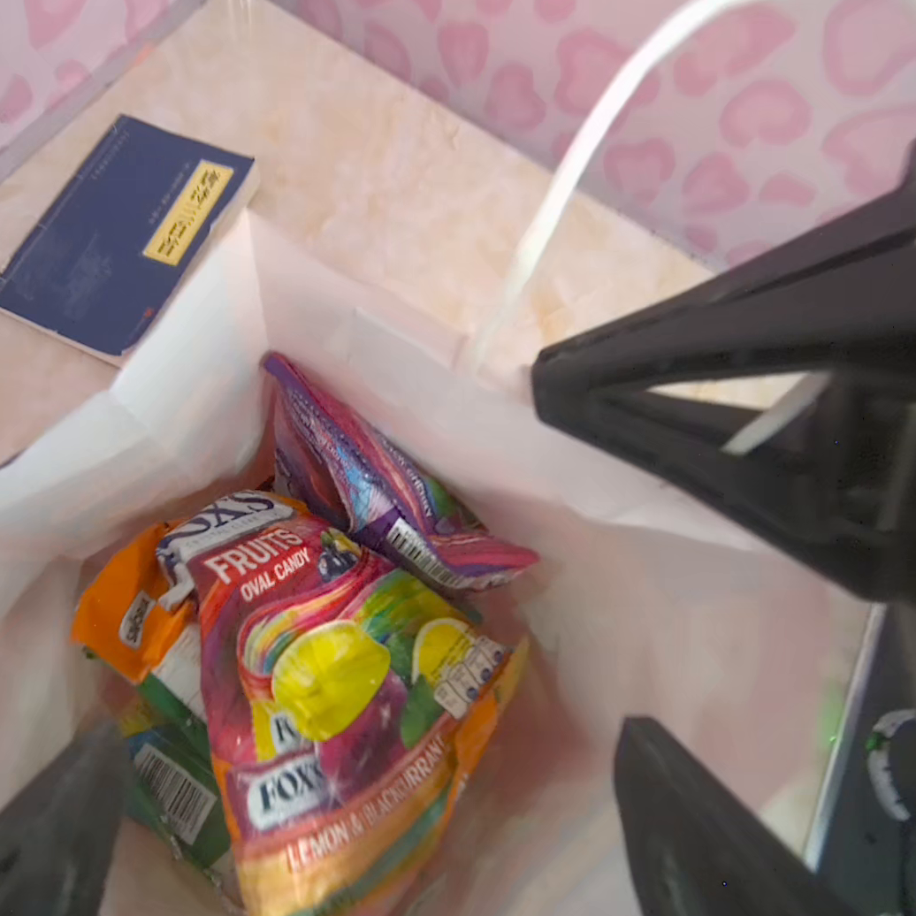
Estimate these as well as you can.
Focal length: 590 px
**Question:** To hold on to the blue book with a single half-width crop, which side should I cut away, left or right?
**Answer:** right

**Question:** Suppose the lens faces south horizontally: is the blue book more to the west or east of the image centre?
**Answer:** east

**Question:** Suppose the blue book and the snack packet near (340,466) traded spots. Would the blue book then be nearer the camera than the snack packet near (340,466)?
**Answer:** yes

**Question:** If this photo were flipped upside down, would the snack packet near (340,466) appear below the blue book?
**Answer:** no

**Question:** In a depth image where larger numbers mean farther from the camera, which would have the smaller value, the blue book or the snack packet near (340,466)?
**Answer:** the snack packet

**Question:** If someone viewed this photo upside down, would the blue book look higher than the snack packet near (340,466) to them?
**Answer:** no

